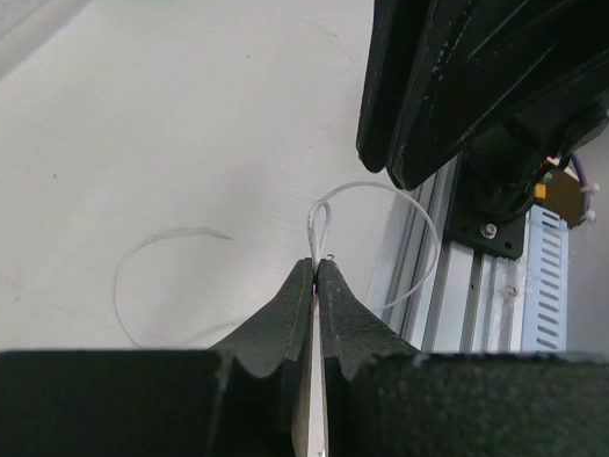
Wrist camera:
point (589, 55) or point (277, 305) farther away: point (589, 55)
true distance point (476, 99) to point (129, 142): 321 millimeters
depth reading for point (108, 179): 359 millimeters
point (168, 11) z distance from camera: 463 millimeters
farther from viewpoint point (476, 99) vs point (129, 142): point (129, 142)
